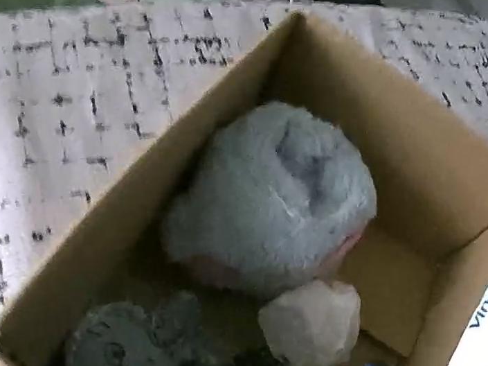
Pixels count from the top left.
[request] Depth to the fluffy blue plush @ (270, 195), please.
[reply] 198 millimeters
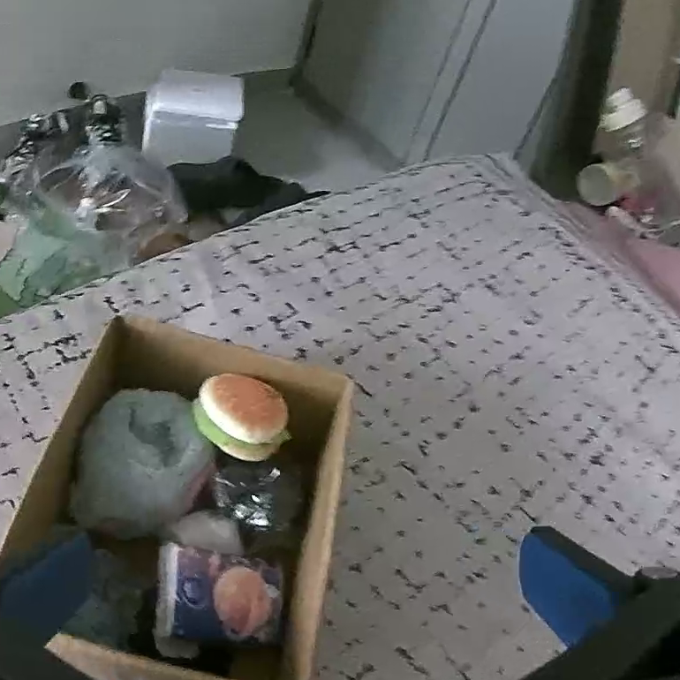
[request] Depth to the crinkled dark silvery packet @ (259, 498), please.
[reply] 366 millimeters
